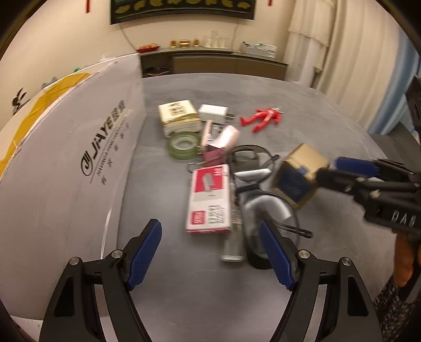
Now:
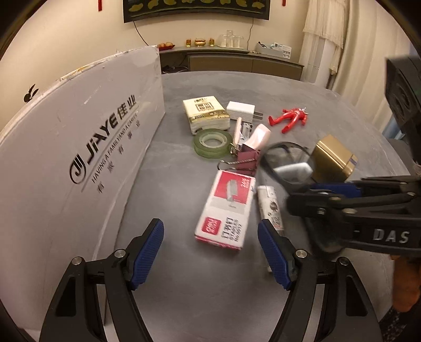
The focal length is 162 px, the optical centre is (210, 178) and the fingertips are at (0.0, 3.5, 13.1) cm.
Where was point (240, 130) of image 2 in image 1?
[209, 131]
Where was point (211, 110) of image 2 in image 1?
[184, 114]
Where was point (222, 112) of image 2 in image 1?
[194, 116]
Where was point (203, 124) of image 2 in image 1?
[175, 128]
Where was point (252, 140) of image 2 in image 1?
[219, 141]
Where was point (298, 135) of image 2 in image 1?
[270, 134]
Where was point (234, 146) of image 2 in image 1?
[200, 147]
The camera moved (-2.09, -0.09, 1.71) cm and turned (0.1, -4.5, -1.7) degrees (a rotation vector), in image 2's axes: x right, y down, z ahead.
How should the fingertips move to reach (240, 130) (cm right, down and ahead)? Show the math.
In image 1: (209, 131)
Lens distortion: too large to triangulate
Depth ≈ 19.6 cm
Right of the camera ≈ 3.8 cm
Down from the camera ≈ -6.1 cm
From the fingertips = (right, down, depth) − fingertips = (3.8, -6.1, 19.6) − (0.0, 3.5, 13.1) = (3.8, -9.6, 6.5) cm
Between the fingers? no
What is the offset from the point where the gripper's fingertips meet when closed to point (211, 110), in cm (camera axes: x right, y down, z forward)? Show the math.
In image 1: (184, 114)
Lens distortion: too large to triangulate
Depth ≈ 21.8 cm
Right of the camera ≈ 0.2 cm
Down from the camera ≈ -9.7 cm
From the fingertips = (right, down, depth) − fingertips = (0.2, -9.7, 21.8) − (0.0, 3.5, 13.1) = (0.2, -13.2, 8.7) cm
Between the fingers? no
